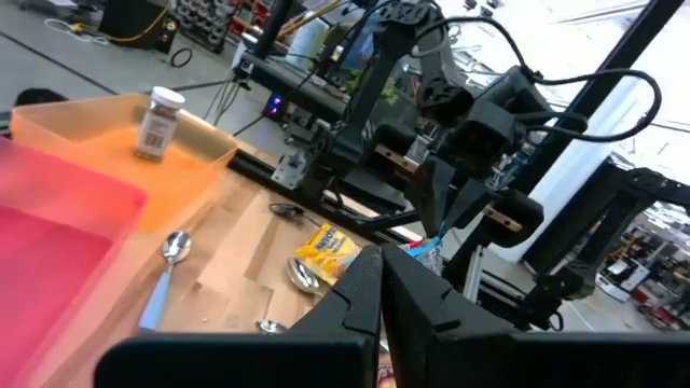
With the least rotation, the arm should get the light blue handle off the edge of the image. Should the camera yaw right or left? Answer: Right.
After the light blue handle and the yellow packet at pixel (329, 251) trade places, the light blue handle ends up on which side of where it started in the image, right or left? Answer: Right.
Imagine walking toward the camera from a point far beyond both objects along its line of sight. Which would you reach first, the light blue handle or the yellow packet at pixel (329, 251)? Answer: The yellow packet.
